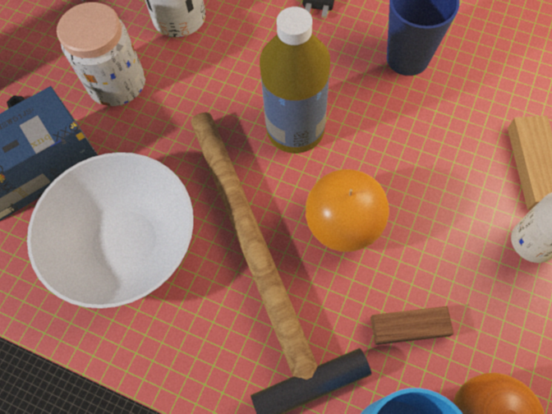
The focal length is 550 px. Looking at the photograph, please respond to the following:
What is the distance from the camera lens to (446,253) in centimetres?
55.9

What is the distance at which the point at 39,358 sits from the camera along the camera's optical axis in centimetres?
115.0

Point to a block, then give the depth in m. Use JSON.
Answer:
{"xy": [411, 325], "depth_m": 0.516}

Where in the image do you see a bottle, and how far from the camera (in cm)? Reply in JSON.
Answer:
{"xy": [295, 83], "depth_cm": 49.6}

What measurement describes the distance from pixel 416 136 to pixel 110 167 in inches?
13.27

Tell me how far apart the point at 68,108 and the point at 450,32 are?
471 millimetres

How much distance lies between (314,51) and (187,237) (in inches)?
8.28

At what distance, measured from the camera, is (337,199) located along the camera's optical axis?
506 millimetres

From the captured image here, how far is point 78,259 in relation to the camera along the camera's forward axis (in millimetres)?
562

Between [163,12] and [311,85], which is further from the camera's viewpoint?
[163,12]

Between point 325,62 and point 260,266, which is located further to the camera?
point 260,266

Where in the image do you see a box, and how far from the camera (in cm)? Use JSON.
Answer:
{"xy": [16, 154], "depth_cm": 54.3}

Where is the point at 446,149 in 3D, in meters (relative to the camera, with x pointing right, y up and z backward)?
(0.190, 0.065, -0.606)

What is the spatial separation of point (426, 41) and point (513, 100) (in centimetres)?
13.6

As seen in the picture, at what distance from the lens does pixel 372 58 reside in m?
0.658

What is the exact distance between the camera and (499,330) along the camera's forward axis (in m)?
0.527

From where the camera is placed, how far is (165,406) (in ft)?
1.679

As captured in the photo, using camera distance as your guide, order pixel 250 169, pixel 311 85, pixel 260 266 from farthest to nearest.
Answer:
pixel 250 169
pixel 260 266
pixel 311 85

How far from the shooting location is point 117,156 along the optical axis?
0.563 meters

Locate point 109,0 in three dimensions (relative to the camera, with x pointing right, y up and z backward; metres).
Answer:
(-0.216, 0.268, -0.710)
